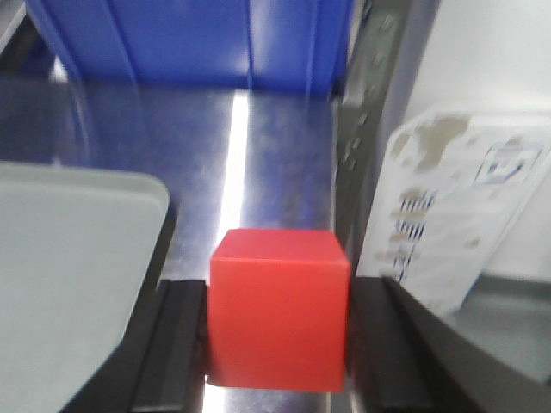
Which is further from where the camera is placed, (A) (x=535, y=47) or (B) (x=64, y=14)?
(A) (x=535, y=47)

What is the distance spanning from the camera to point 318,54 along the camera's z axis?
0.413 m

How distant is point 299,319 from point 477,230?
2.792ft

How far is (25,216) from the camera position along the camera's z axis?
34.3cm

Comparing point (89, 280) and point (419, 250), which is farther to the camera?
point (419, 250)

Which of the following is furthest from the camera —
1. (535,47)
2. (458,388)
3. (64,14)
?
(535,47)

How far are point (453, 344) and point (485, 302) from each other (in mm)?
1199

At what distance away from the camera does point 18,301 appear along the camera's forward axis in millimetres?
298

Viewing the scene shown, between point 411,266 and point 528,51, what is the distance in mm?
489

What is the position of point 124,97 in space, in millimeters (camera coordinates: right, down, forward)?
(-156, -97, 444)

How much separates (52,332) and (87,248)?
6.5cm

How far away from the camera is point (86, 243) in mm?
329

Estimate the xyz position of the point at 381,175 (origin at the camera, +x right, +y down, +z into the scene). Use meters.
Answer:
(0.188, -0.027, 0.757)

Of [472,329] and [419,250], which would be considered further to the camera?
[472,329]

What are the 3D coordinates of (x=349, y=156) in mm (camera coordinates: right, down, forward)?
(112, -53, 648)

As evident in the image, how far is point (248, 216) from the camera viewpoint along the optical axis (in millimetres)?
353

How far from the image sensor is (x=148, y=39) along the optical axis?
1.383 ft

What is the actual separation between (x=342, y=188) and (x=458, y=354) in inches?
24.38

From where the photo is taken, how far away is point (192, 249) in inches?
13.03

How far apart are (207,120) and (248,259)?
341mm

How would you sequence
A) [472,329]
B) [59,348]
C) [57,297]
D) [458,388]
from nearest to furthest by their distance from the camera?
[458,388] < [59,348] < [57,297] < [472,329]

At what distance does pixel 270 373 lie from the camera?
105 millimetres

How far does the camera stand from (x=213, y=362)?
10.5 cm
